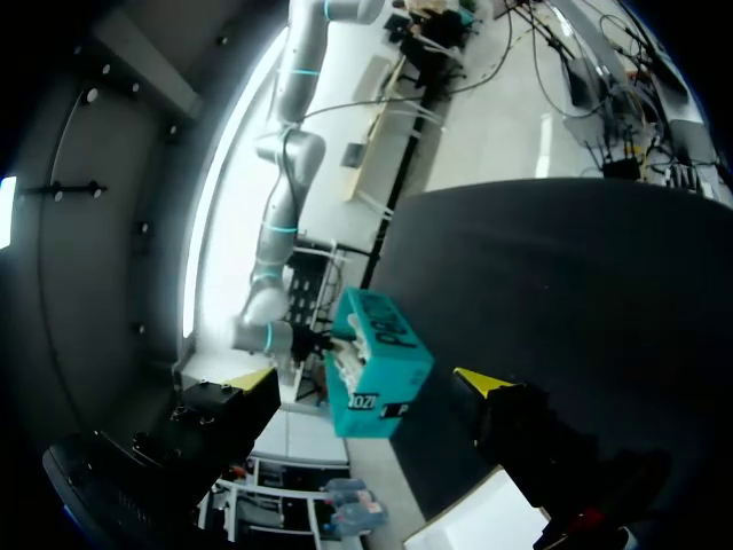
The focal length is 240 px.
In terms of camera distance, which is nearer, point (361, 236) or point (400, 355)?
point (400, 355)

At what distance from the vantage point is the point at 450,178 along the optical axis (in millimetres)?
2079

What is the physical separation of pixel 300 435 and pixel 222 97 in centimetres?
455.1

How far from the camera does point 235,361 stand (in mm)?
3364

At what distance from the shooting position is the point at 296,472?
2139 mm

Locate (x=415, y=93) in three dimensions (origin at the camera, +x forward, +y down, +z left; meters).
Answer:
(2.781, -2.843, -0.712)

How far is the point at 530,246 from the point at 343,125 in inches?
128.88

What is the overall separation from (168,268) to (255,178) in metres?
1.728

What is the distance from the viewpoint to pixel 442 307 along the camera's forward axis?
540 mm

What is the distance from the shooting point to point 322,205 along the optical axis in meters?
3.025

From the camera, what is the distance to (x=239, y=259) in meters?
2.973

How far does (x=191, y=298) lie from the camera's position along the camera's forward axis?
103.92 inches

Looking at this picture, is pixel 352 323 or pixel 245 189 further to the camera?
pixel 245 189

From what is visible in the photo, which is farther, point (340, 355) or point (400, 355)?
point (340, 355)

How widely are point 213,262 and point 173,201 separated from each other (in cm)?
107.5

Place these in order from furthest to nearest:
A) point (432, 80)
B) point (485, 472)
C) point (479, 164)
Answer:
point (432, 80), point (479, 164), point (485, 472)

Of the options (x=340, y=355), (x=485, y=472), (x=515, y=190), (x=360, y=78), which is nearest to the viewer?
(x=485, y=472)

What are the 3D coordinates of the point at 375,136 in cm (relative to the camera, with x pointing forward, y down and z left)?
(240.3, -165.1, -8.2)

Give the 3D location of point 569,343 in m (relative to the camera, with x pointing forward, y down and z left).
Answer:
(0.230, 0.081, -0.267)

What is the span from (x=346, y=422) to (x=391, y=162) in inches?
131.29

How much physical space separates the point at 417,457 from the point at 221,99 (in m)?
3.771

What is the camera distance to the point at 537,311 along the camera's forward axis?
0.298m

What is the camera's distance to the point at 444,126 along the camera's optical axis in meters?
2.353
